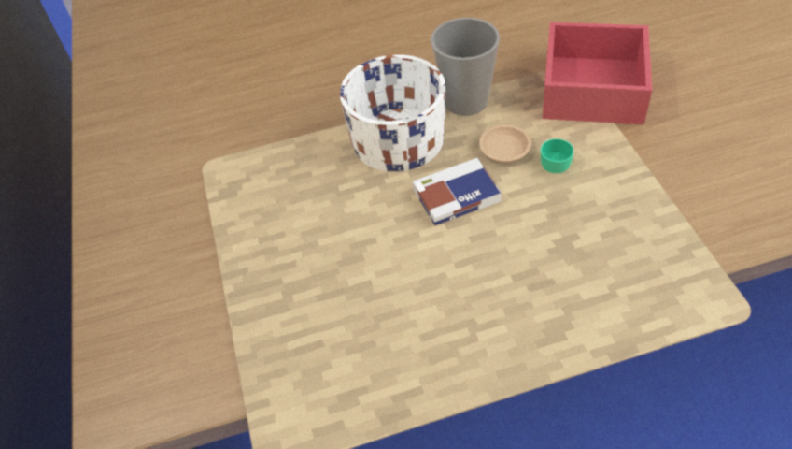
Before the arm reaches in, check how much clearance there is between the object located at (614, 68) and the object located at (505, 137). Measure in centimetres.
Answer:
3.6
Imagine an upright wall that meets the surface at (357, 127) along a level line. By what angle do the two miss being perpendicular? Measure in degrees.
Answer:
88
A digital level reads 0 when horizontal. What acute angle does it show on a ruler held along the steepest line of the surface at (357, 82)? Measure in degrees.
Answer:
89
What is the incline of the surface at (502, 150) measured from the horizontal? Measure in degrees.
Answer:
0
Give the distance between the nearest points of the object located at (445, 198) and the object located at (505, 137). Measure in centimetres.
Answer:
1.3
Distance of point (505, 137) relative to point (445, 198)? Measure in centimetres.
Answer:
12.1
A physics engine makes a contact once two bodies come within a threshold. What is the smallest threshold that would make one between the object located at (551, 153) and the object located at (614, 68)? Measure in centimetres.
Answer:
5.2
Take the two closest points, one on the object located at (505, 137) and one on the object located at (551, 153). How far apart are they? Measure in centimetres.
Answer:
1.3
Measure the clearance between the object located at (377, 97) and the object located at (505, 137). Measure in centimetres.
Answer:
4.1
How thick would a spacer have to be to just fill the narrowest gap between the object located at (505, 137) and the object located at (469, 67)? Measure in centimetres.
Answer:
3.6
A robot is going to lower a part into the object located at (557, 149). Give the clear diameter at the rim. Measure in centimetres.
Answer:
3.3
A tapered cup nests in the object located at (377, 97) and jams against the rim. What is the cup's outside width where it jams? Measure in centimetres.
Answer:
10.4
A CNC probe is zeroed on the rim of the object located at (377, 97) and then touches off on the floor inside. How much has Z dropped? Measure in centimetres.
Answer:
7.2
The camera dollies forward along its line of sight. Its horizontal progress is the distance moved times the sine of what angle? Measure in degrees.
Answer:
40
